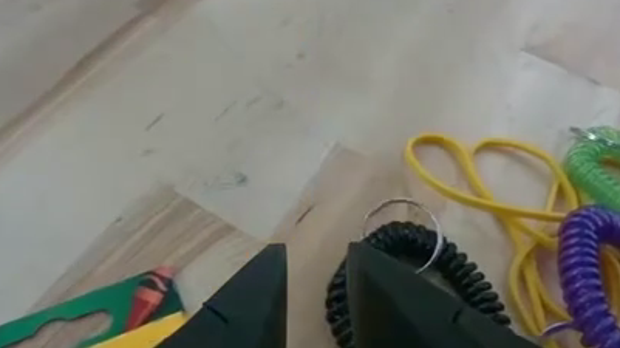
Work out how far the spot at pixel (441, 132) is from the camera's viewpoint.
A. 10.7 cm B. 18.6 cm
B
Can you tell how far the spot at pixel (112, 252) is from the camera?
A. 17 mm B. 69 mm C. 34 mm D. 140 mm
D
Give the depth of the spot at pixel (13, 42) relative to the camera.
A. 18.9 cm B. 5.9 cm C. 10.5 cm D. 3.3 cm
A
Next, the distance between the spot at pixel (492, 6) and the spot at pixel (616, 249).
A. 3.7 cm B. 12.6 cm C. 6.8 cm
B
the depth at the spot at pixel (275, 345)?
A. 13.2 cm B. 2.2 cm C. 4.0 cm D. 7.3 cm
D
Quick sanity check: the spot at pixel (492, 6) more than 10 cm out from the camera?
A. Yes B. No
A
